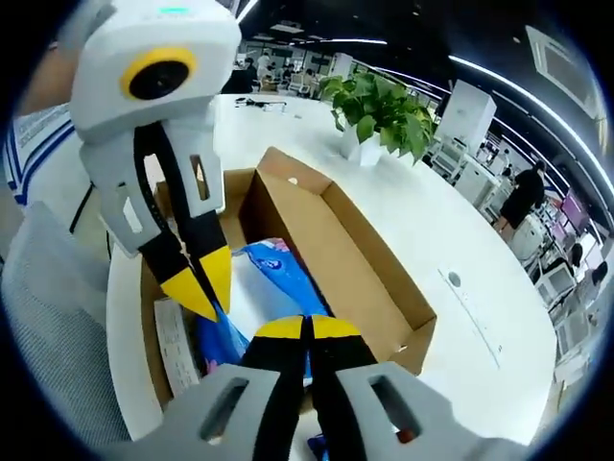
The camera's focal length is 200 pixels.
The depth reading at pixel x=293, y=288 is 14.8 cm.
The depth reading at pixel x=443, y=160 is 243.1 cm.
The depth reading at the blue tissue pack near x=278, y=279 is 15.0 cm.
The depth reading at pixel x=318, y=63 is 461.9 cm.
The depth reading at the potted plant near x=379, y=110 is 44.5 cm.
